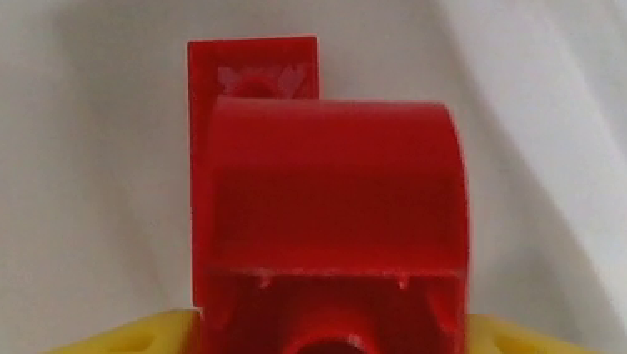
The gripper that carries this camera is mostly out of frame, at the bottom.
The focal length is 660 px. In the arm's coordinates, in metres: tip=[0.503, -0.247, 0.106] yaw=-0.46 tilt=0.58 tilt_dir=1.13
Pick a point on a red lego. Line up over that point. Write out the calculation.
Red lego: pixel (332, 204)
Going straight down, the gripper lands at: (324, 345)
Gap right in the picture ≈ 0.001 m
Gap up in the picture ≈ 0.021 m
Picture right, in the arm's axes = (cos(yaw), sin(yaw)) = (cos(-0.46), sin(-0.46)) = (0.896, -0.444)
Picture up, in the arm's axes = (-sin(yaw), cos(yaw)) = (0.444, 0.896)
Move = gap right × picture right + gap up × picture up = 0.001 × (0.896, -0.444) + 0.021 × (0.444, 0.896) = (0.010, 0.018) m
Goal = tip + move = (0.503, -0.247) + (0.010, 0.018) = (0.513, -0.229) m
Length of the move = √(0.010² + 0.018²) = 0.021 m
Lined up already (within 0.02 m)? 0.021 ≥ 0.02, so no
